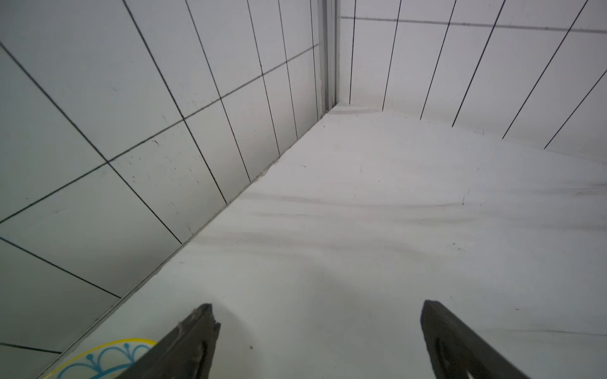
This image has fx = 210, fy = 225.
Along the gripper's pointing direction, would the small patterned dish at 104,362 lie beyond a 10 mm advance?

Yes.

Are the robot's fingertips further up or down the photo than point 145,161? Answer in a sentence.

In the photo, the robot's fingertips appear further down.

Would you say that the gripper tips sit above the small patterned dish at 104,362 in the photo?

Yes.

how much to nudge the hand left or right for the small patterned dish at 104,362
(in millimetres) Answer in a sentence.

The lateral offset of the small patterned dish at 104,362 from the gripper fingertips is 165 mm to the left.

